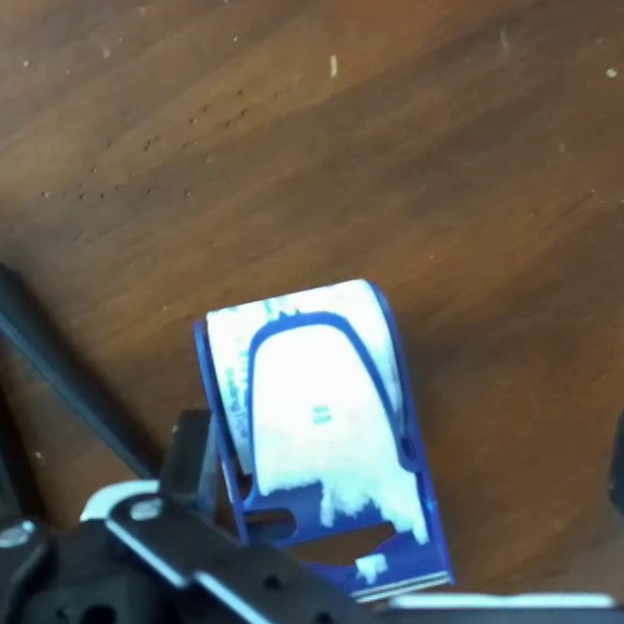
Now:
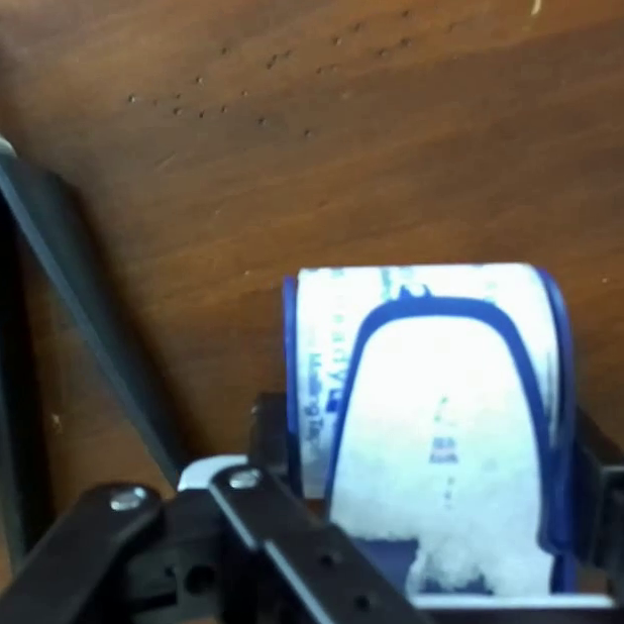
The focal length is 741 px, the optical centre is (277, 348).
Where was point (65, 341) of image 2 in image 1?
[32, 392]
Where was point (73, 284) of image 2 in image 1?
[31, 344]
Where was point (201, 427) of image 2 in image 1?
[153, 434]
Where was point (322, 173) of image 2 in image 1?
[205, 220]
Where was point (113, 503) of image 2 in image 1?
on the gripper
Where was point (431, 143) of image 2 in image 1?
[281, 182]
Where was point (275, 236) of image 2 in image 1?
[179, 275]
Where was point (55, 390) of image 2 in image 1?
[32, 432]
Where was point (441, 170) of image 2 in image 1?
[293, 200]
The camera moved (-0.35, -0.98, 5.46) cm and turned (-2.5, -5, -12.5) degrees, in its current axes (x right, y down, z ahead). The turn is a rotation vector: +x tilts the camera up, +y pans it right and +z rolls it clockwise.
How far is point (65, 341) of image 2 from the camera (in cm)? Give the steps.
Same point in image 1: (32, 392)
Lens distortion: small
Without the rotation = (32, 392) rotated by (2.5, 5, 12.5) degrees = (101, 313)
Disparity in x = 101 - 65 = 36 px
Pixels from centre = 101 - 277 = -176 px
Depth = (focal length · move right - pixels from centre · move ahead) / disparity = (741 · (-0.35) - (-176) · 5.46) / 36 = (-259.35 - (-960.96)) / 36 = 701.61 / 36 = 19.5 cm
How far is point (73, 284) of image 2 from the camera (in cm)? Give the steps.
Same point in image 1: (31, 344)
Lens distortion: small
Without the rotation = (31, 344) rotated by (2.5, 5, 12.5) degrees = (110, 267)
Disparity in x = 110 - 73 = 37 px
Pixels from centre = 110 - 277 = -167 px
Depth = (focal length · move right - pixels from centre · move ahead) / disparity = (741 · (-0.35) - (-167) · 5.46) / 37 = (-259.35 - (-911.82)) / 37 = 652.47 / 37 = 17.6 cm
